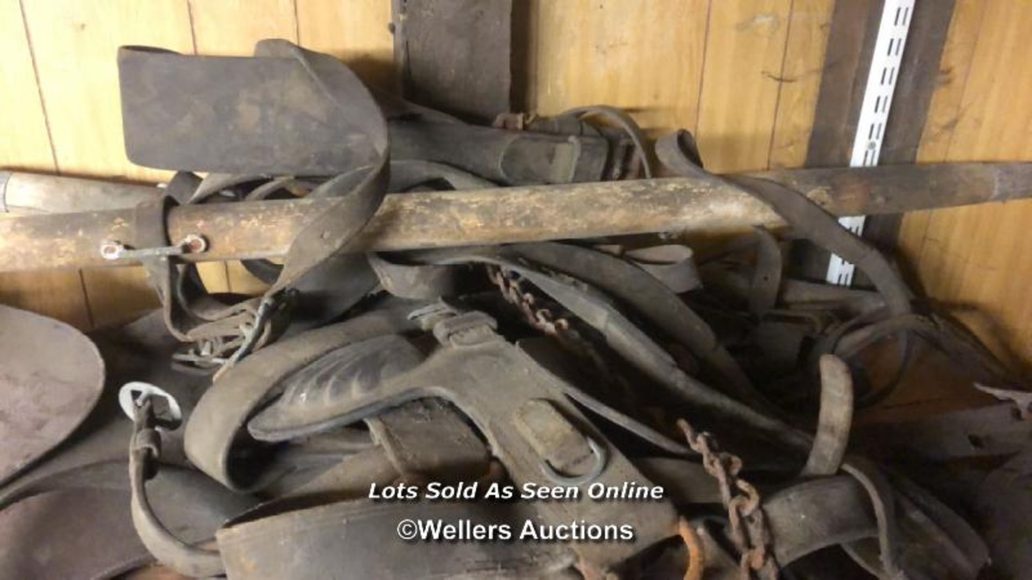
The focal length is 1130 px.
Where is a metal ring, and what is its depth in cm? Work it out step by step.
Position in the image: (144, 393)
Edges: (119, 389), (181, 416)
Apparent size = √((181 − 119)² + (416 − 389)²) = 68 px
Actual size ≈ 7.0 cm
Depth = focal length × actual size / apparent size = 1130 × 7.0 / 68 = 116.3 cm
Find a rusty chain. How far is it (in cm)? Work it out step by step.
Position in the image: (737, 506)
Edges: (683, 419), (770, 578)
Apparent size = √((770 − 683)² + (578 − 419)²) = 181 px
Actual size ≈ 15.1 cm
Depth = focal length × actual size / apparent size = 1130 × 15.1 / 181 = 94.3 cm
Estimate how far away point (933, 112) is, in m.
1.57
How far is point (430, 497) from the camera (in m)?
0.96
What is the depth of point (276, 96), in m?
1.24
